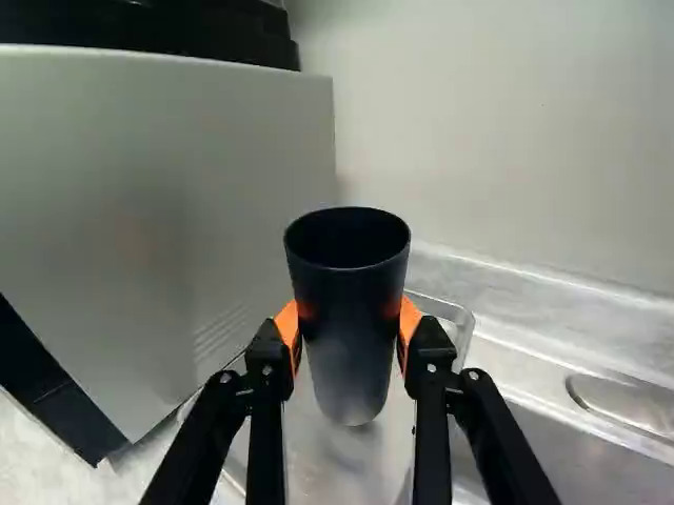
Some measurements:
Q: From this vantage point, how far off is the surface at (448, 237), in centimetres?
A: Roughly 40.1 centimetres from the viewpoint.
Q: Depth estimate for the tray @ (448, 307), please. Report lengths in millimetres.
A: The depth is 384 millimetres.
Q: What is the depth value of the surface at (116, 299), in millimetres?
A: It's 183 millimetres away.
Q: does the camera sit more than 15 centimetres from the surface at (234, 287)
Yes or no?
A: Yes.
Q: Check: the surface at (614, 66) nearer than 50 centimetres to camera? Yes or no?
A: Yes.
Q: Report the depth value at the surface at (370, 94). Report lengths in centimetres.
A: It's about 37.0 centimetres away.
